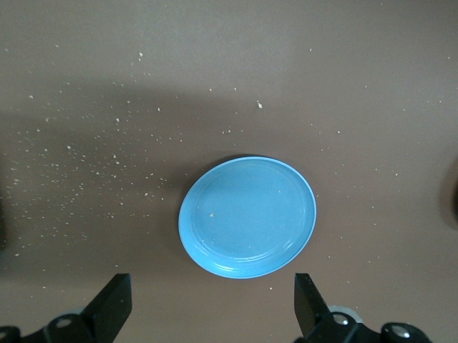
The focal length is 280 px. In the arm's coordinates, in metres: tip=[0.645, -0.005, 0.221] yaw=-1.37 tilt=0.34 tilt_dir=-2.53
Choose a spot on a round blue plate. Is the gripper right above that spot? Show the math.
Round blue plate: pixel (248, 212)
Going straight down, the gripper lands at: (199, 156)
Error right in the image: about 0.066 m
Error up in the image: about -0.088 m
Image right, in the arm's axes = (cos(yaw), sin(yaw)) = (cos(-1.37), sin(-1.37)) = (0.199, -0.980)
Image up, in the arm's axes = (-sin(yaw), cos(yaw)) = (0.980, 0.199)
Move = error right * image right + error up * image up = 0.066 * (0.199, -0.980) + (-0.088) * (0.980, 0.199) = (-0.073, -0.082) m
Goal = tip + move = (0.645, -0.005) + (-0.073, -0.082) = (0.572, -0.087) m
Distance to move = sqrt((-0.073)^2 + (-0.082)^2) = 0.110 m
Lined up (within 0.02 m)? 0.110 >= 0.02, so no
